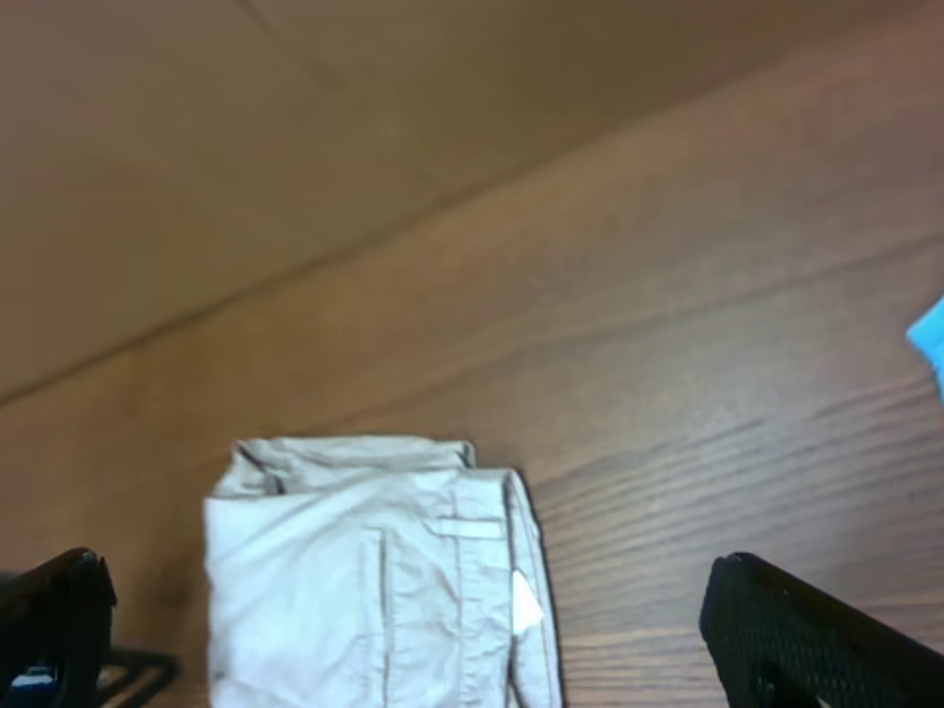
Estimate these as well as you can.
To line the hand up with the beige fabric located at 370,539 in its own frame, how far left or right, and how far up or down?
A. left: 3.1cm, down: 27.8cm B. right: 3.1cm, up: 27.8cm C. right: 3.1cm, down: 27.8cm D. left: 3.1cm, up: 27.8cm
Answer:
A
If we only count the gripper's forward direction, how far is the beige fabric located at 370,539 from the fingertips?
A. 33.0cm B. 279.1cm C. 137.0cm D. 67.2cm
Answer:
A
